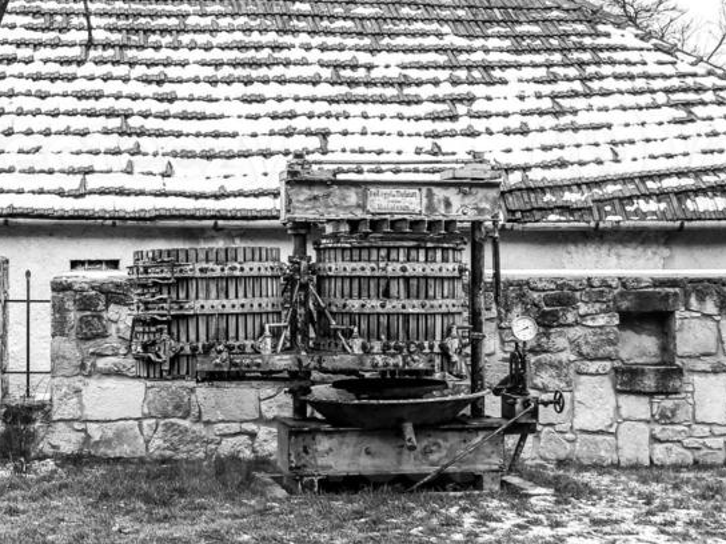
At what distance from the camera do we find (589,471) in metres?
9.19

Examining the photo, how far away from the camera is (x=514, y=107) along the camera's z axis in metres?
13.3

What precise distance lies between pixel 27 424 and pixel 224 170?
3744mm

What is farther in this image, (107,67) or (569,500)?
(107,67)

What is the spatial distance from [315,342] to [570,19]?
8482 millimetres

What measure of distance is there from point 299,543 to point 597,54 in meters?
8.96

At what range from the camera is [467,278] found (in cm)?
871

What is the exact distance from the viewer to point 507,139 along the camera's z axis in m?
12.8

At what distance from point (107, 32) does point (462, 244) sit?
6578mm

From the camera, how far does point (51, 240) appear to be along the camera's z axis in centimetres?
1136

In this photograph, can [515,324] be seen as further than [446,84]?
No

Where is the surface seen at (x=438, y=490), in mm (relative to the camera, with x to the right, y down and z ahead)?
(469, 1383, 8406)

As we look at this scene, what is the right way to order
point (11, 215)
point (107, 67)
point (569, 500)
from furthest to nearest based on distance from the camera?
1. point (107, 67)
2. point (11, 215)
3. point (569, 500)

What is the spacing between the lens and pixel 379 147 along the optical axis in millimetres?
12358

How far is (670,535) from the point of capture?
24.3ft

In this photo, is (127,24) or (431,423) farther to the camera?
(127,24)

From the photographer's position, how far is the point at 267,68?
13.3 metres

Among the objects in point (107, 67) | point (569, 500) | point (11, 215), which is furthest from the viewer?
point (107, 67)

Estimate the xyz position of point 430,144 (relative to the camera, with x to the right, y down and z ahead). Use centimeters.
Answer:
(64, -124, 1254)

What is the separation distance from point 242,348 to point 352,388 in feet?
2.45

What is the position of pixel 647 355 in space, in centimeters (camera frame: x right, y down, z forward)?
(201, 58, 945)

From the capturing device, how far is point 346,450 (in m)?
8.26

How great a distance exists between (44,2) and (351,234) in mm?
7343
